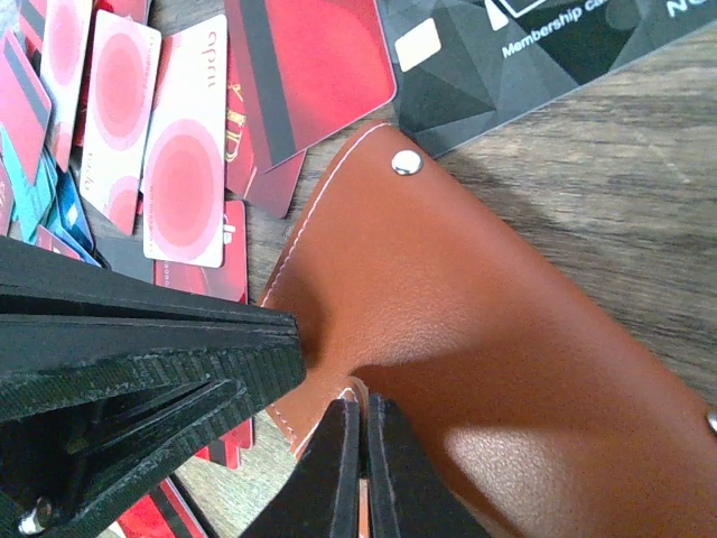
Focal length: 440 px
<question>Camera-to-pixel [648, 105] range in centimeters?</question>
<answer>Somewhere near 7.8 cm.</answer>
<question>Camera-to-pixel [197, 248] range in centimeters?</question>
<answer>Somewhere near 15.9 cm.</answer>
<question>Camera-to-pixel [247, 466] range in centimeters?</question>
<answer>Somewhere near 15.3 cm.</answer>
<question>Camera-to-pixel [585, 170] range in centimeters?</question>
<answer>Somewhere near 8.5 cm.</answer>
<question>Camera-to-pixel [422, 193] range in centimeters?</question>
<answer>Somewhere near 9.3 cm.</answer>
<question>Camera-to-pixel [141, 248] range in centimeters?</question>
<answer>Somewhere near 18.5 cm.</answer>
